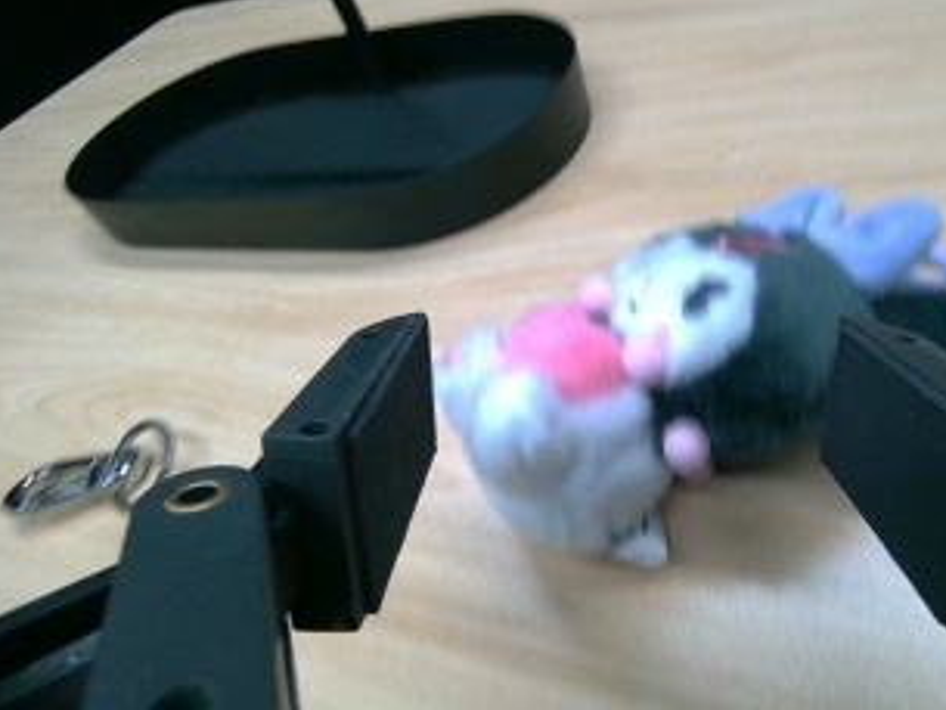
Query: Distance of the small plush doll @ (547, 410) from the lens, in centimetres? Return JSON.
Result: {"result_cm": 13.3}
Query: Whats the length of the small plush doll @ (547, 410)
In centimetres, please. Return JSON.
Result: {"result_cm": 5.9}
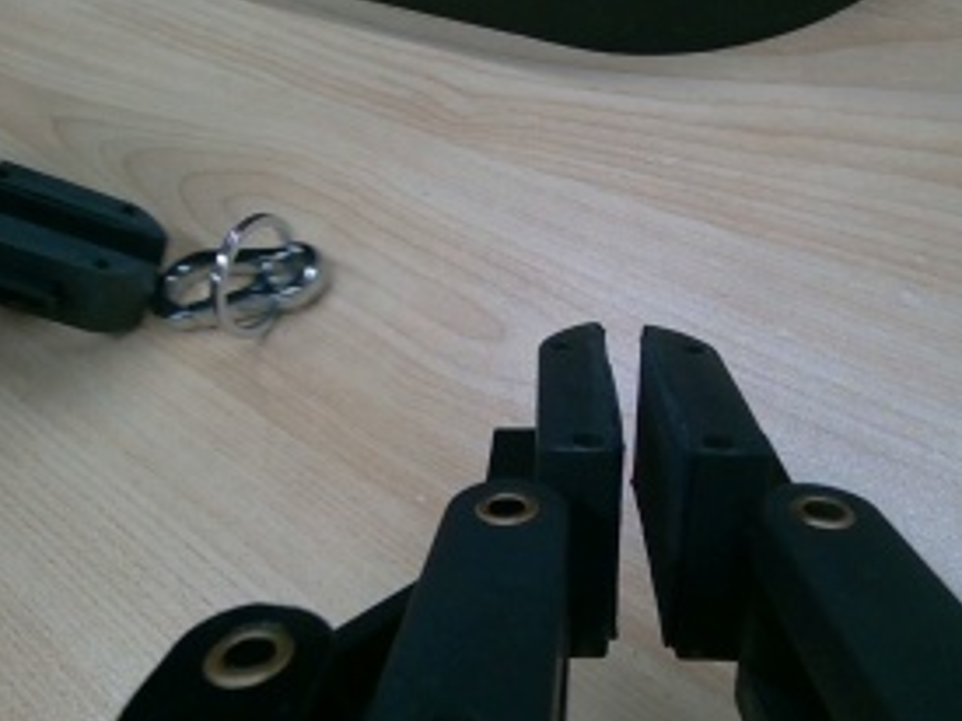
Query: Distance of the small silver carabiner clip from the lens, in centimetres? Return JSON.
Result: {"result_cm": 18.9}
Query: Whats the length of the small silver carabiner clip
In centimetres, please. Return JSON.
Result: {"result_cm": 3.8}
